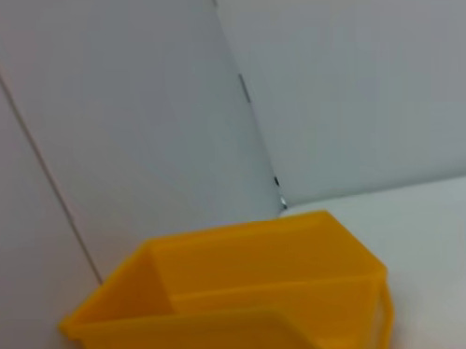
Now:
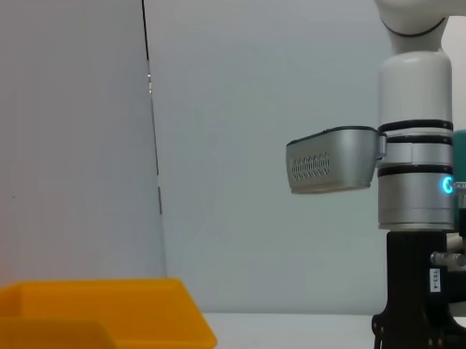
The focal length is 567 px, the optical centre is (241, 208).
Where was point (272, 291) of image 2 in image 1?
[397, 161]
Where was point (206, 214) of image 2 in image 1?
[303, 93]
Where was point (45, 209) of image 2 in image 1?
[142, 152]
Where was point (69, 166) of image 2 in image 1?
[150, 91]
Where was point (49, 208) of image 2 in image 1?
[145, 149]
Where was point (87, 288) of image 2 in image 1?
[221, 237]
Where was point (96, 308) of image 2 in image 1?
[238, 256]
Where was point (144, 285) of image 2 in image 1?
[286, 223]
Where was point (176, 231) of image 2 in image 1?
[272, 120]
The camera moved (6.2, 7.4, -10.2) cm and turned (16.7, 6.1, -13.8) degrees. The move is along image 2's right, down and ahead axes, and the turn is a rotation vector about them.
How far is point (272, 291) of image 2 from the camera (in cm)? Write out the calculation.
In image 1: (397, 161)
Lens distortion: small
With the camera's turn undone = (397, 161) rotated by (-16.7, -6.1, 13.8) degrees = (324, 358)
Shift in y = 358 - 291 = 67 px
Pixels from centre = 358 - 208 = 150 px
Depth = (focal length × move down - pixels from centre × move ahead) / shift = (567 × 7.4 - 150 × (-10.2)) / 67 = (4195.8 - (-1530)) / 67 = 5725.8 / 67 = 85.5 cm
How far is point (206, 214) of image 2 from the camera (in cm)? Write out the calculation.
In image 1: (303, 93)
Lens distortion: small
With the camera's turn undone = (303, 93) rotated by (-16.7, -6.1, 13.8) degrees = (248, 269)
Shift in y = 269 - 214 = 55 px
Pixels from centre = 269 - 208 = 61 px
Depth = (focal length × move down - pixels from centre × move ahead) / shift = (567 × 7.4 - 61 × (-10.2)) / 55 = (4195.8 - (-622.2)) / 55 = 4818 / 55 = 87.6 cm
